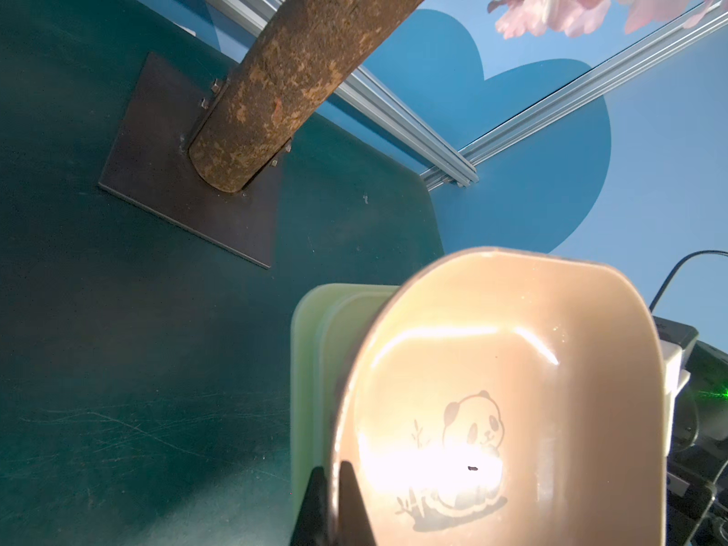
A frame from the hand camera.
Question: Need the camera-distance difference: the spot at (318, 98) minus the spot at (622, 288).
Answer: 6.0 cm

Question: camera to the spot at (165, 331) distance pls
Answer: 19.6 cm

Question: How far does the spot at (61, 478) lie from the point of view of this shot?
Answer: 13.6 cm

